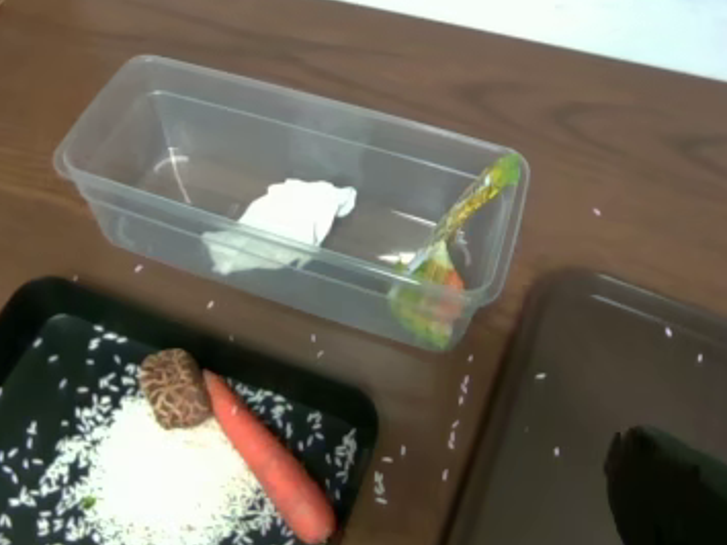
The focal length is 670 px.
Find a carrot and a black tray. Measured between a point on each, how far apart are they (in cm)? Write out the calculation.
Carrot: at (300, 500), depth ≈ 39.5 cm
Black tray: at (50, 318), depth ≈ 49.4 cm
Difference across the image ≈ 20.8 cm
Depth difference = 49.4 − 39.5 = 9.9 cm
Straight-line distance = √(difference across the image² + depth difference²) = √(20.8² + 9.9²) = 23.0 cm
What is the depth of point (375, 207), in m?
0.55
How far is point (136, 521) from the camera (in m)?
0.41
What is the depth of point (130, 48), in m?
0.69
